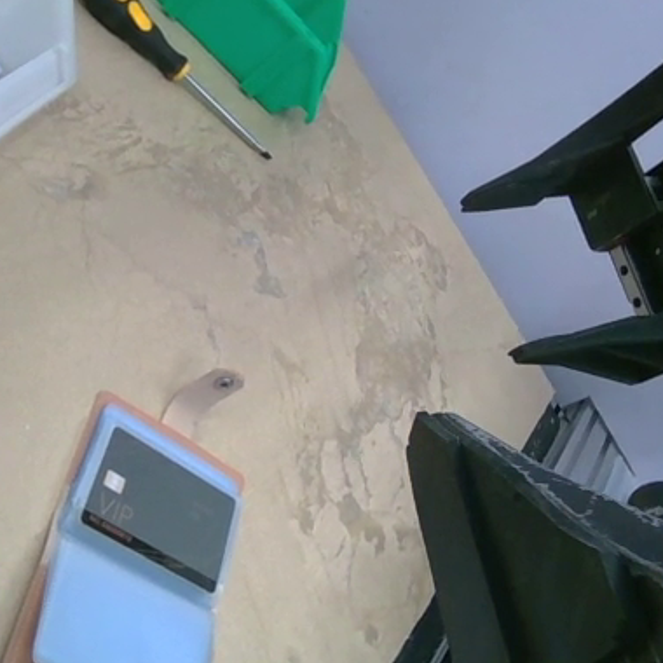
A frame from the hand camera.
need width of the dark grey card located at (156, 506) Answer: 5.1 cm
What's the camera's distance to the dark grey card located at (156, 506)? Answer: 38.2 cm
